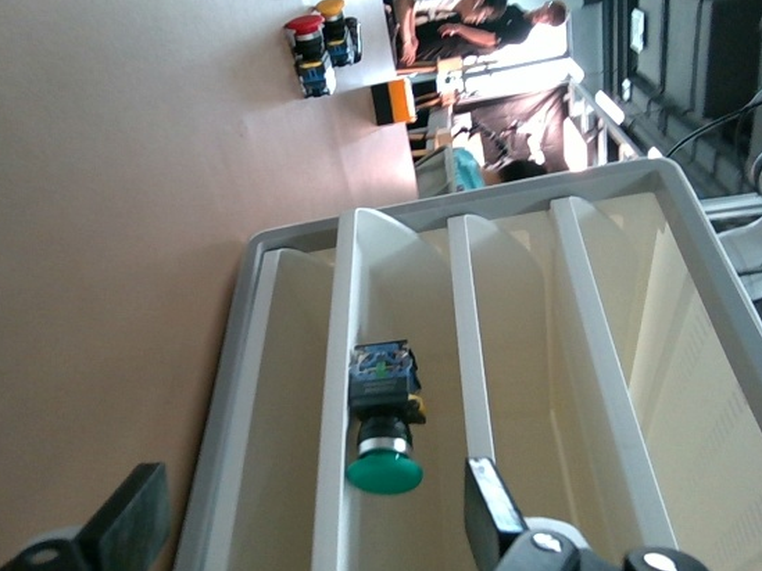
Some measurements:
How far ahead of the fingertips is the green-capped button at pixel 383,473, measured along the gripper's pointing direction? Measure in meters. 0.078
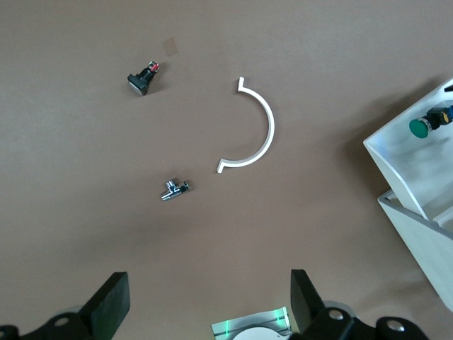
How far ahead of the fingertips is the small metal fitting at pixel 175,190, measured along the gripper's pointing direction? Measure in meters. 0.414
